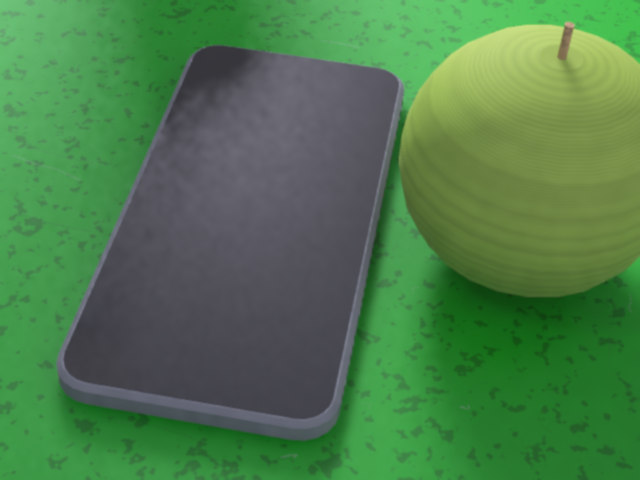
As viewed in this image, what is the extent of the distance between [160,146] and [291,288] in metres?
0.073

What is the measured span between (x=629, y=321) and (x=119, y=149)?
170mm

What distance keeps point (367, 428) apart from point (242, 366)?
3.7 cm

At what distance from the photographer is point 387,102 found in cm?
39.1

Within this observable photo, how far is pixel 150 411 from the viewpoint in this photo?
30.2cm

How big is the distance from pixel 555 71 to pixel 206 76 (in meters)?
0.139

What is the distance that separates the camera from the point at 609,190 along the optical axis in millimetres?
295

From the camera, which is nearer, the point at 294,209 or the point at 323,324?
the point at 323,324

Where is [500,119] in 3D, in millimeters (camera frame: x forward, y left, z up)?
(296, -46, 31)

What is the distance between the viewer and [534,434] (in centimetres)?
30.6

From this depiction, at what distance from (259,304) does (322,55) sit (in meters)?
0.132

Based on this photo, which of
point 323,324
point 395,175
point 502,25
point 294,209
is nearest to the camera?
point 323,324

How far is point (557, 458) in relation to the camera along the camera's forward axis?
301 millimetres

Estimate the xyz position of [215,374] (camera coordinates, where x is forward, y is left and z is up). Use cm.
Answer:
(30.5, 2.7, -3.5)

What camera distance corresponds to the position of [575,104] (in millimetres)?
295

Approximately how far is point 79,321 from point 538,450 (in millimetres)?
127

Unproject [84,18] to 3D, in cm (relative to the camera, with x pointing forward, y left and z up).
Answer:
(43.2, 8.8, 8.2)

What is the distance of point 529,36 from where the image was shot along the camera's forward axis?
1.029ft

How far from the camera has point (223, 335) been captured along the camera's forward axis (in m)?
0.314

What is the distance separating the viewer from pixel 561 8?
453 millimetres

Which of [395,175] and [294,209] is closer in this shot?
[294,209]

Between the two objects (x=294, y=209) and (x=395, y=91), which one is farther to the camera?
(x=395, y=91)

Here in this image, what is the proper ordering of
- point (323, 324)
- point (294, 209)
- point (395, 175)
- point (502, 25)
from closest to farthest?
point (323, 324) < point (294, 209) < point (395, 175) < point (502, 25)
